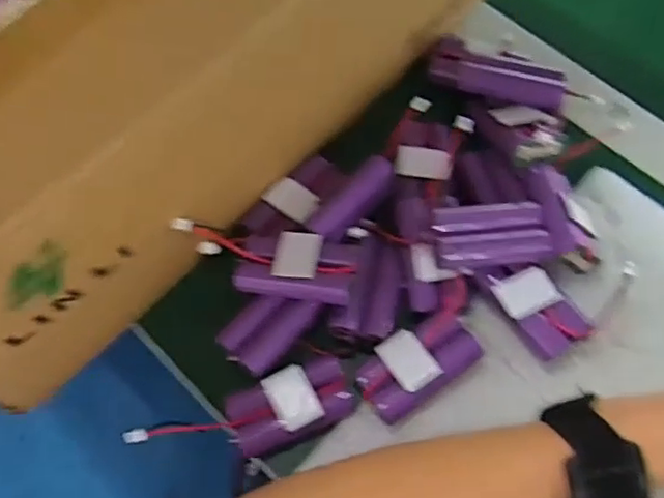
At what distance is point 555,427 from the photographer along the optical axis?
29.1cm

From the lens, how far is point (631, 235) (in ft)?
1.265

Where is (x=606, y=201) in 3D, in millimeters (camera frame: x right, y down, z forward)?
(169, -29, 398)

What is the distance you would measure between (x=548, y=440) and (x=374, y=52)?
0.811 ft

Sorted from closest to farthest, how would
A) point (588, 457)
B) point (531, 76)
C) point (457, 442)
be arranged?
point (588, 457), point (457, 442), point (531, 76)

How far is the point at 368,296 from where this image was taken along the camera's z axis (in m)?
0.370

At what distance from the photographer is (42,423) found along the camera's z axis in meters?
1.249

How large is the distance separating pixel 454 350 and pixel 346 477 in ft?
0.285

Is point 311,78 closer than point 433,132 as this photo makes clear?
Yes

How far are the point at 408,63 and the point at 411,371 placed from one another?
216mm

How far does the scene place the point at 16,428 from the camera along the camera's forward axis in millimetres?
1239

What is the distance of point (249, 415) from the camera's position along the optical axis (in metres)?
0.344

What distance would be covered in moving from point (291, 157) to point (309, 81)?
5.6 centimetres

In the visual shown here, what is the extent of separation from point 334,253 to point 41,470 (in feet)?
3.731

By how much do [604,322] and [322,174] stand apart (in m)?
0.184

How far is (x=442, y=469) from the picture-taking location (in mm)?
308

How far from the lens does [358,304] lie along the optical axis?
0.364 metres

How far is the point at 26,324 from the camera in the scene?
29.0 centimetres

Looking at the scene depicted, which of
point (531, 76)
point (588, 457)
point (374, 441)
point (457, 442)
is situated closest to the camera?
point (588, 457)

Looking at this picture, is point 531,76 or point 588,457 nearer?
point 588,457

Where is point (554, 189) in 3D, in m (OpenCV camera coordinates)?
(0.127, -0.034, 0.369)

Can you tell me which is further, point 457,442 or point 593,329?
point 593,329

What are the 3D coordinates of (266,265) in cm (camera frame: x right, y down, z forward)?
(-3.6, 0.9, 35.6)
